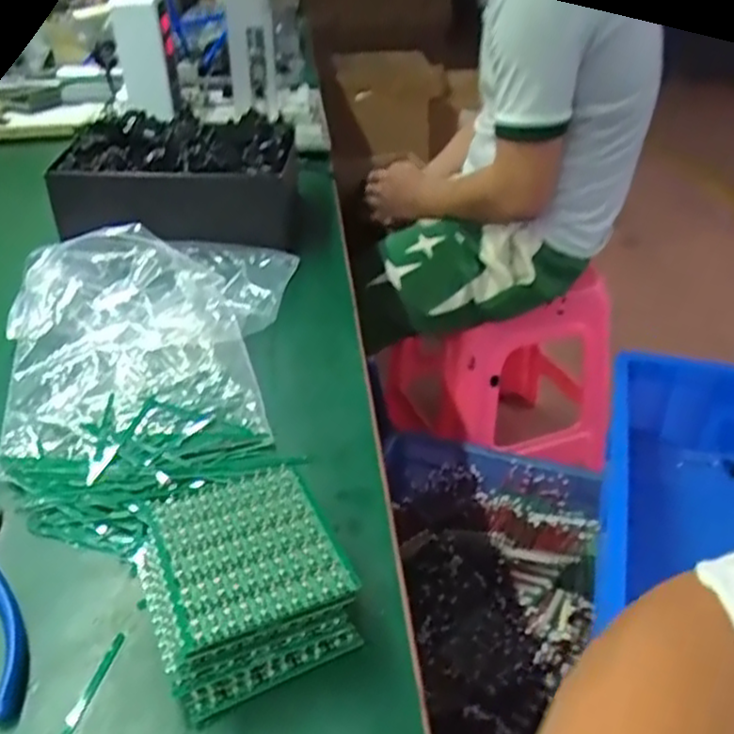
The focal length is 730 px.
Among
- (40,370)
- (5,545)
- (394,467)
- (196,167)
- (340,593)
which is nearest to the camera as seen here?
(340,593)

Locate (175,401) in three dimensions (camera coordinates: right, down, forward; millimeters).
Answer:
(-139, 25, 530)

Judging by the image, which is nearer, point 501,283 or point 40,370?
point 40,370

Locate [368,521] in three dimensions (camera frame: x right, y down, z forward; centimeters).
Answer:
(0.1, 9.3, 43.8)

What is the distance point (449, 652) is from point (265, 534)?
55.0cm

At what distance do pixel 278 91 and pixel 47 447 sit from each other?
80.7 cm

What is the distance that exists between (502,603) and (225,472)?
531 mm

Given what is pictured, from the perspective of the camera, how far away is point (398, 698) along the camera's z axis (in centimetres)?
35.3

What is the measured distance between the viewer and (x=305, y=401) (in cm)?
53.8

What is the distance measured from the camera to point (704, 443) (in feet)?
3.55

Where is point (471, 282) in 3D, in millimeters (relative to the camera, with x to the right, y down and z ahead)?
(168, -135, 1164)

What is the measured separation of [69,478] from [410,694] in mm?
255

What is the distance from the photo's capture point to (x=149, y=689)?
355 mm

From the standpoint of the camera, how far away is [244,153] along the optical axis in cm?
75.5

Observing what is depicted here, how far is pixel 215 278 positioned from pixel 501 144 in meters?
0.61

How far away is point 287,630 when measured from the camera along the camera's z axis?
1.165 feet

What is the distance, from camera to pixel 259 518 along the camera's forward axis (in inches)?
14.80

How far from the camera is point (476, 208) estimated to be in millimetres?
1242

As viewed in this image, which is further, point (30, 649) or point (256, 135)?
point (256, 135)

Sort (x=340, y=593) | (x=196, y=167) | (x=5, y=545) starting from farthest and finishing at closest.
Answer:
(x=196, y=167) → (x=5, y=545) → (x=340, y=593)

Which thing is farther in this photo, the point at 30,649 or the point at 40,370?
the point at 40,370

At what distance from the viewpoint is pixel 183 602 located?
1.094ft

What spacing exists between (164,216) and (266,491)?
1.556 feet
